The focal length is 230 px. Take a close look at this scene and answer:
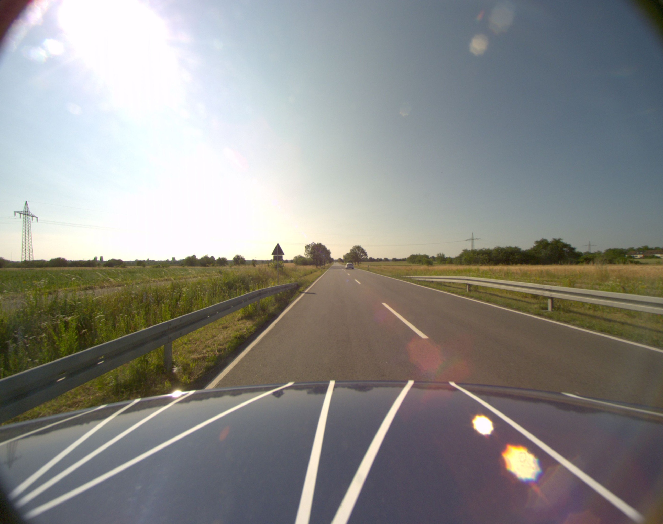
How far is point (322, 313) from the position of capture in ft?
25.7

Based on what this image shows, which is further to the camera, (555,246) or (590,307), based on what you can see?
(555,246)

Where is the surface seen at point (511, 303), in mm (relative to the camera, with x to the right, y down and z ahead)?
(6206, 1337, 8097)

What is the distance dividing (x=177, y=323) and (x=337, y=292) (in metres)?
8.05

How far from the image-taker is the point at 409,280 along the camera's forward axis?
1770 cm

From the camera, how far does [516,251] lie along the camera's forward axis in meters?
71.4

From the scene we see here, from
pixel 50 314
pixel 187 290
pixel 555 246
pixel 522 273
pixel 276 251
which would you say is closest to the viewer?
pixel 50 314

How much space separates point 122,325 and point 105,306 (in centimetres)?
174

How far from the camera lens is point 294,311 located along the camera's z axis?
8248 mm

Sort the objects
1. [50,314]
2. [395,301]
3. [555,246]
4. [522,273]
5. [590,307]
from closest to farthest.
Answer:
[50,314] < [590,307] < [395,301] < [522,273] < [555,246]

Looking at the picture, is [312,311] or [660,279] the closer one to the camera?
[312,311]

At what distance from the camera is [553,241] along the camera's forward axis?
70.0 metres

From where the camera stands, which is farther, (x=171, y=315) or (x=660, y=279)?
(x=660, y=279)

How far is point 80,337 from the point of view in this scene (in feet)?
14.4

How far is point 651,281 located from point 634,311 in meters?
10.1

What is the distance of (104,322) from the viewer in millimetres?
4933

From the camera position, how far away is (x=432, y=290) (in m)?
12.5

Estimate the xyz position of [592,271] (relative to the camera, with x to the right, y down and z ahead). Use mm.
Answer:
(14164, 397, 12679)

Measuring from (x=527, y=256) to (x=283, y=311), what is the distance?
85.4m

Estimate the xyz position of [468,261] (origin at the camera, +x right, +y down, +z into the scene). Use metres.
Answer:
(36.79, -0.80, 63.30)

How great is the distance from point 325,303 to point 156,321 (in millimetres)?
5560

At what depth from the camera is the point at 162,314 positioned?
6245 millimetres

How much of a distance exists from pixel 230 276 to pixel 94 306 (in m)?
6.51
